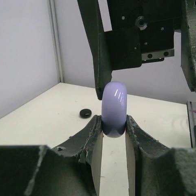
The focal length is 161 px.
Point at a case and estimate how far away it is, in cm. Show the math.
Location: (114, 104)
Edges: (114, 81), (114, 137)
Apparent span = 137 − 81 = 56 px
Real span ≈ 4.6 cm
Depth = focal length × real span / apparent span = 161 × 4.6 / 56 = 13.2 cm
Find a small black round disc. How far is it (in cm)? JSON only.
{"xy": [85, 112], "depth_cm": 64.6}
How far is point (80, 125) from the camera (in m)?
0.602
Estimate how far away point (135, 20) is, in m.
0.191
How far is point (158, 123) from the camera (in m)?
0.624
